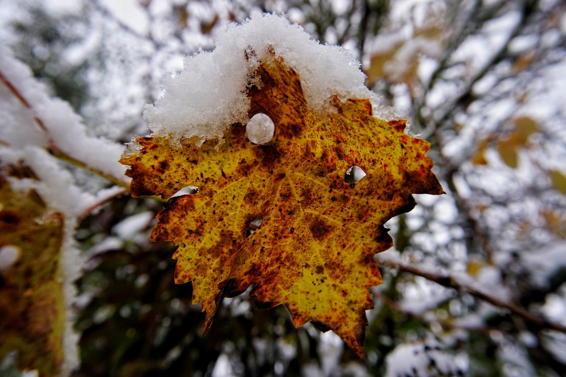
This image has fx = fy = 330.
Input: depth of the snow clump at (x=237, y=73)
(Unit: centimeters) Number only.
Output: 10.2
